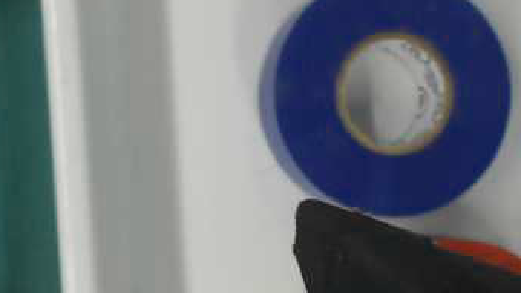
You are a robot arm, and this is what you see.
Question: What's the range from the camera to the blue tape roll at (380, 2)? A rough figure will do.
Answer: 297 millimetres.

Question: Does the blue tape roll at (380, 2) measure less than 100 millimetres from side to side?
Answer: Yes.

